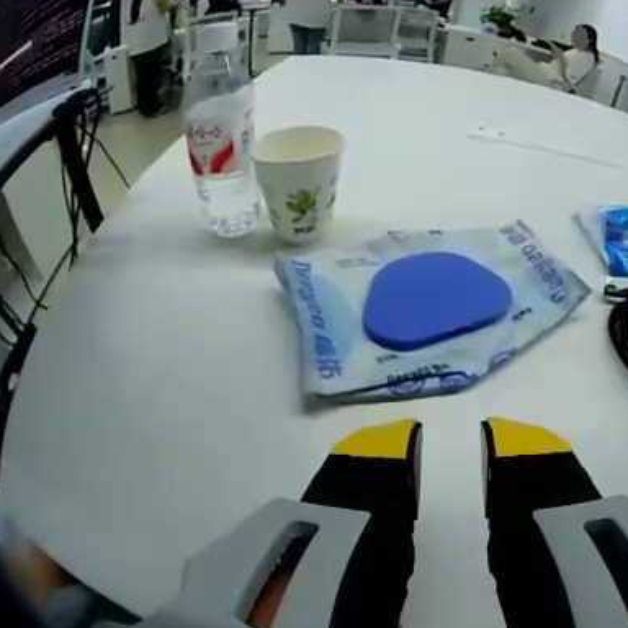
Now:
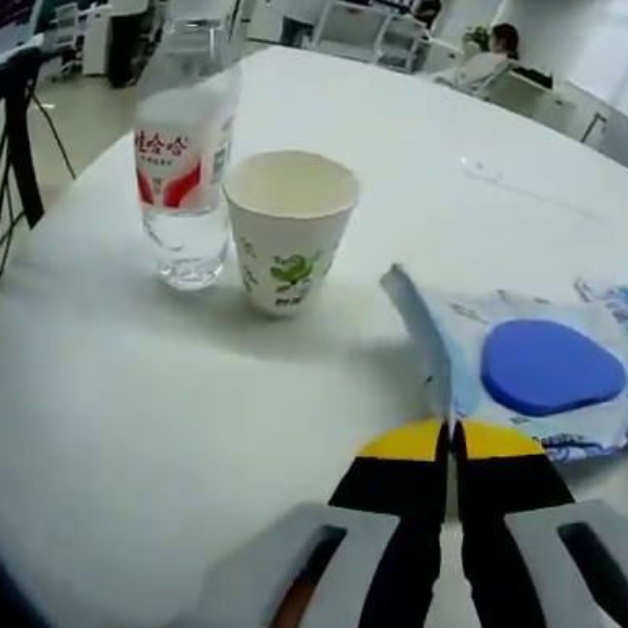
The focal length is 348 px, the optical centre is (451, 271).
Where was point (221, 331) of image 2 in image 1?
[256, 259]
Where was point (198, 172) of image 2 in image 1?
[232, 147]
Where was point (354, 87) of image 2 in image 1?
[366, 80]
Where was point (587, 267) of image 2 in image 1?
[582, 201]
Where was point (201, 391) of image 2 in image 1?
[239, 297]
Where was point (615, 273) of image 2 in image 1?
[617, 201]
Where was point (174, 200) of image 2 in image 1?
[217, 167]
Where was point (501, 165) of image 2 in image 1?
[504, 127]
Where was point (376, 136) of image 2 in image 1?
[385, 117]
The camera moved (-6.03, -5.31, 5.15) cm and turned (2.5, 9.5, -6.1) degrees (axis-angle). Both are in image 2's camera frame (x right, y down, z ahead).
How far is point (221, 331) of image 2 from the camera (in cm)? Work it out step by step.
Match in image 1: (256, 259)
Lens distortion: too large to triangulate
Depth ≈ 16.8 cm
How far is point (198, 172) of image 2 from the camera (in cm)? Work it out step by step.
Match in image 1: (232, 147)
Lens distortion: too large to triangulate
Depth ≈ 12.9 cm
